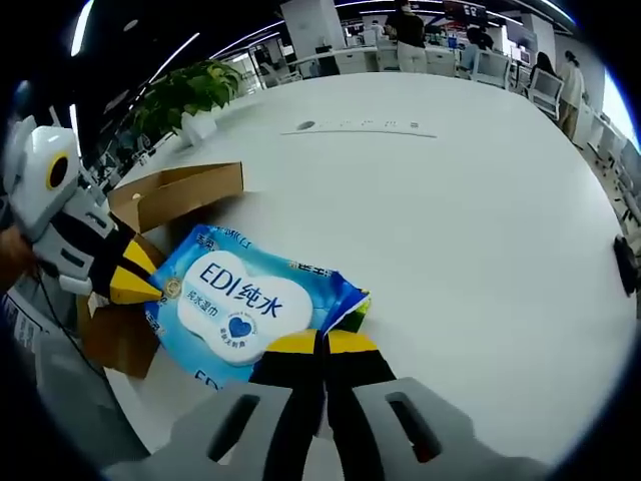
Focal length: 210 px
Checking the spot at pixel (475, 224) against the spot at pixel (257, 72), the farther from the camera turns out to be the spot at pixel (257, 72).
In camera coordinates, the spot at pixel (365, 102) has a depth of 40.8 centimeters.
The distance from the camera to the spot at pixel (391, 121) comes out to 32.1 centimeters.
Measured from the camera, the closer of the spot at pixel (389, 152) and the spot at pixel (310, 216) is the spot at pixel (310, 216).
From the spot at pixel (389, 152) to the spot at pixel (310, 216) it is 14.6 centimeters.
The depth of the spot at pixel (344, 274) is 17.4 centimeters.
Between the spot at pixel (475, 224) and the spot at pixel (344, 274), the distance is 13.8 centimeters.
